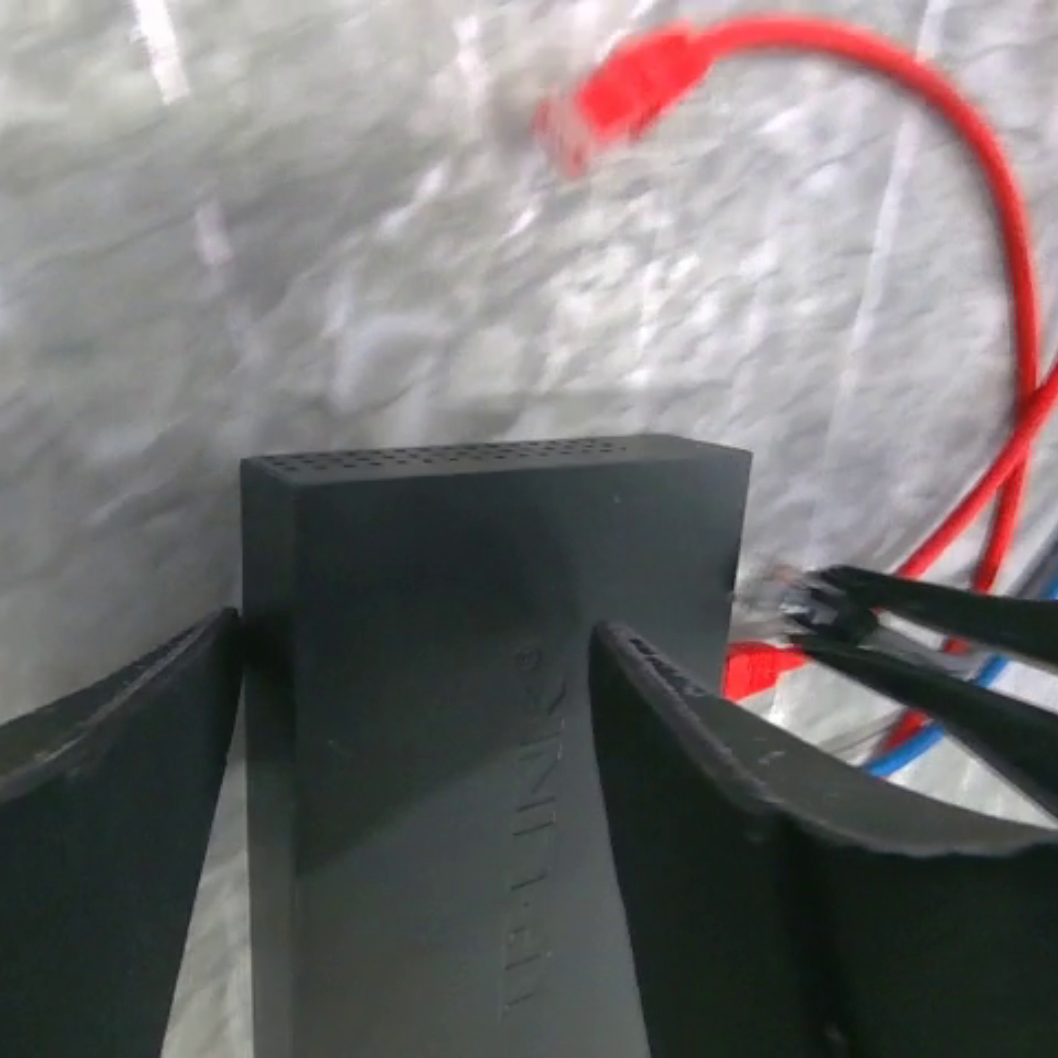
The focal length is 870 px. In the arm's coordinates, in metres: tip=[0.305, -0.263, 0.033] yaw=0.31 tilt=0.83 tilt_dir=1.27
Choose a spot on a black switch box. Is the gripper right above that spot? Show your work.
Black switch box: at (483, 662)
Going straight down, the gripper lands at: (412, 637)
Offset right in the picture ≈ 0.009 m
Offset up in the picture ≈ -0.004 m
Picture right, in the arm's axes = (cos(yaw), sin(yaw)) = (cos(0.31), sin(0.31)) = (0.952, 0.305)
Picture up, in the arm's axes = (-sin(yaw), cos(yaw)) = (-0.305, 0.952)
Move = offset right * picture right + offset up * picture up = 0.009 * (0.952, 0.305) + (-0.004) * (-0.305, 0.952) = (0.010, -0.001) m
New position = tip + move = (0.305, -0.263) + (0.010, -0.001) = (0.315, -0.264) m
Distance to move = sqrt(0.010^2 + (-0.001)^2) = 0.010 m
Lined up (within 0.02 m)? 0.010 < 0.02, so yes
